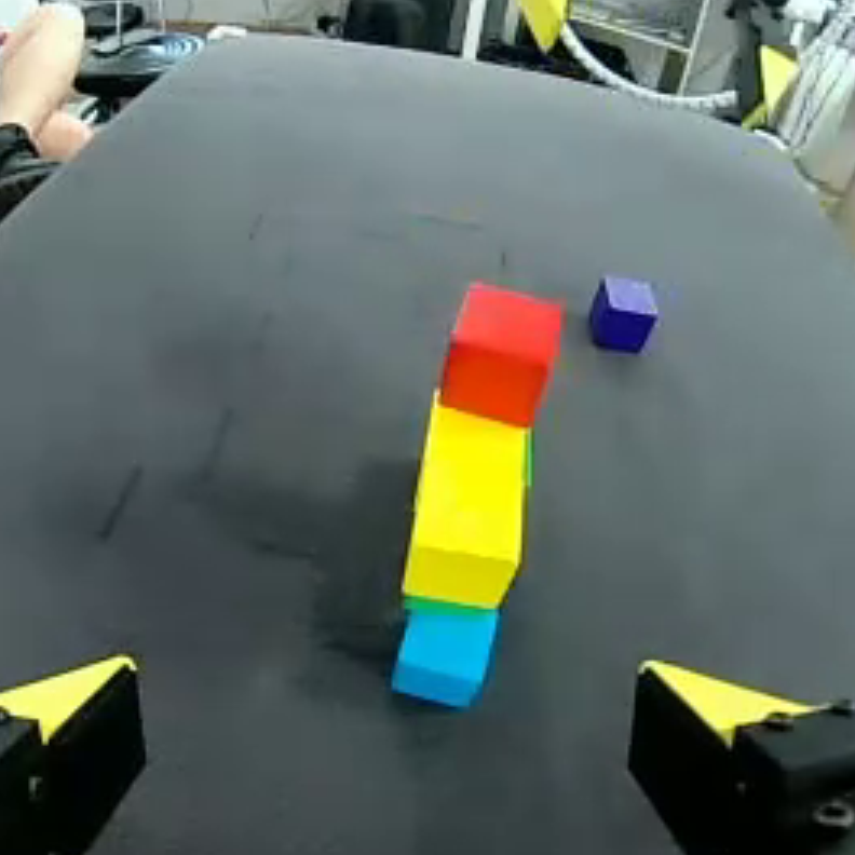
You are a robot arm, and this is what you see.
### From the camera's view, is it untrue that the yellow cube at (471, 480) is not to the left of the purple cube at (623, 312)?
Yes

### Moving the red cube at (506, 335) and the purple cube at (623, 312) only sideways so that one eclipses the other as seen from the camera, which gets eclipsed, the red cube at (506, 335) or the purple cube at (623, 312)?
The purple cube

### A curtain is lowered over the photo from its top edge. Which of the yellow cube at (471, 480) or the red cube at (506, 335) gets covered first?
The red cube

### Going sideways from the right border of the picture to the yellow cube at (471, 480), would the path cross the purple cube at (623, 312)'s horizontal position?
Yes

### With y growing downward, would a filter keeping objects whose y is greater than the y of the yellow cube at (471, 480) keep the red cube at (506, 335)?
No

